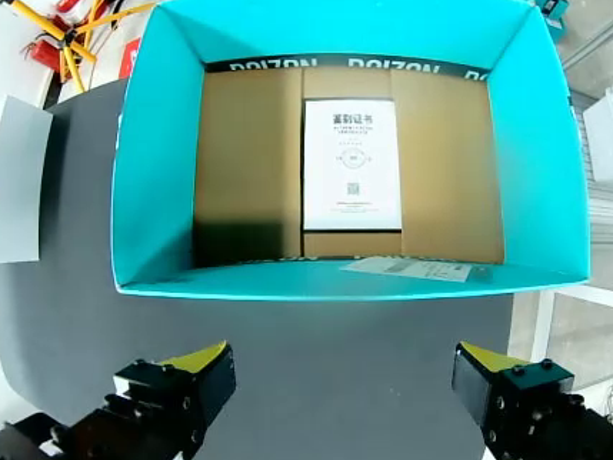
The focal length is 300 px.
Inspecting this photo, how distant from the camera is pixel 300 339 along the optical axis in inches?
13.70

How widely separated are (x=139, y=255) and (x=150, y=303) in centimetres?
16.3

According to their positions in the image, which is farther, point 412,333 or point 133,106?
point 412,333

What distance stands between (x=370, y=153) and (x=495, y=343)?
0.969 ft

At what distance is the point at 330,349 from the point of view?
343mm

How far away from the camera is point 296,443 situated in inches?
13.55

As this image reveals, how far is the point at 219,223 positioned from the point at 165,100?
6.38 inches

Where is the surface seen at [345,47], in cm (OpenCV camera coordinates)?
(3.9, -21.8, 31.1)

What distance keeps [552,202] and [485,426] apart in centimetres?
24.6

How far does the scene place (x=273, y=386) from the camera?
350 millimetres

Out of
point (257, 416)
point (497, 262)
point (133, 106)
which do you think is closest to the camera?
point (133, 106)

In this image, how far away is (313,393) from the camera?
13.54 inches

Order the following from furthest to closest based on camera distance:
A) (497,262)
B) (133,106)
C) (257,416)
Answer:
(257,416) → (497,262) → (133,106)

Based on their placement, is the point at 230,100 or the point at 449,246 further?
the point at 230,100

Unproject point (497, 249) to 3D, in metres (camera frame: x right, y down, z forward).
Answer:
(0.235, 0.022, 0.319)

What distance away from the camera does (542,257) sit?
237mm

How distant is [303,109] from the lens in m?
0.36

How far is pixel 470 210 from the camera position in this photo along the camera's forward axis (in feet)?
1.07

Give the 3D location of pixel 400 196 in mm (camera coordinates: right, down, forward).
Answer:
(109, -40, 339)

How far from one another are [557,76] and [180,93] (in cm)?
40.1

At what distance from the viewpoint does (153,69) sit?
24.6cm

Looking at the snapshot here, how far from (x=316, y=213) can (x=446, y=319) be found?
0.20 metres

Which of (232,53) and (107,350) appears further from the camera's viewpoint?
(107,350)
